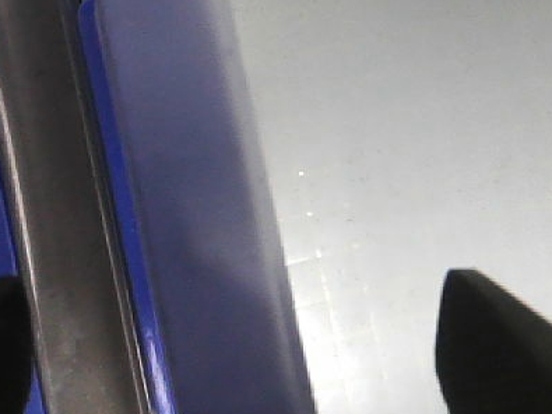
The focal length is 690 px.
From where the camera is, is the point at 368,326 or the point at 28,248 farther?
the point at 368,326

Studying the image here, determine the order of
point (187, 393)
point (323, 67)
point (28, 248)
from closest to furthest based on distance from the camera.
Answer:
point (187, 393) < point (28, 248) < point (323, 67)

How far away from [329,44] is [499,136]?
9.0 cm

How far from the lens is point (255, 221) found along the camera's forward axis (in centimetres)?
9.4

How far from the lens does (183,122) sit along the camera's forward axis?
92 millimetres

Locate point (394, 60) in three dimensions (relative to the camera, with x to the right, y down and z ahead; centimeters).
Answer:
(5.4, -6.6, 31.4)

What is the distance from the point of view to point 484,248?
32.2 centimetres

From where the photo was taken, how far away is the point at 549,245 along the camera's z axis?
0.328 meters

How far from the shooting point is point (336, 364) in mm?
307

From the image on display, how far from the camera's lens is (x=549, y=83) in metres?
0.330

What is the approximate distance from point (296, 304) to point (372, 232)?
0.150 feet

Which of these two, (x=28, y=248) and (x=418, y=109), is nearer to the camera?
(x=28, y=248)

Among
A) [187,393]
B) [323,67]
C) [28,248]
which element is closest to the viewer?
[187,393]

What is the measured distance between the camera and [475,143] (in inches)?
12.66

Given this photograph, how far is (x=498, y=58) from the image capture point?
324mm

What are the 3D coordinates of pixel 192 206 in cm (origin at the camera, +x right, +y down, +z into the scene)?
(-1.1, 0.0, 9.3)

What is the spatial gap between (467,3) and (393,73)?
0.161 feet

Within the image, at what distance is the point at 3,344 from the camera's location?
0.100 meters

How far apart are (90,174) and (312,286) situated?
107 millimetres

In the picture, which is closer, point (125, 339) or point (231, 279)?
point (231, 279)

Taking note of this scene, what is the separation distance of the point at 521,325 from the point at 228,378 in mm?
42

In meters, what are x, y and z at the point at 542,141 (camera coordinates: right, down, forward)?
(0.123, -0.030, 0.328)

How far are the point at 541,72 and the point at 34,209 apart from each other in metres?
0.235
